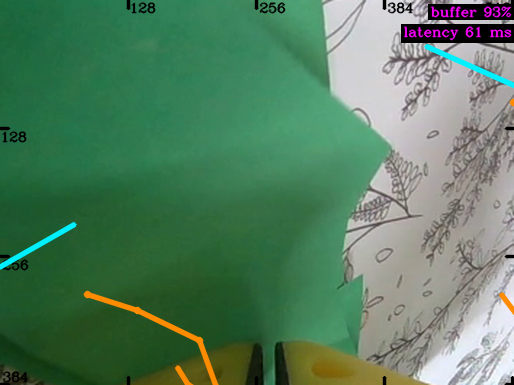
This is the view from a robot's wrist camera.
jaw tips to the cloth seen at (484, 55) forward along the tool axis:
2.1 in.
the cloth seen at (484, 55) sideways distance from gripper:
1.9 in to the right.
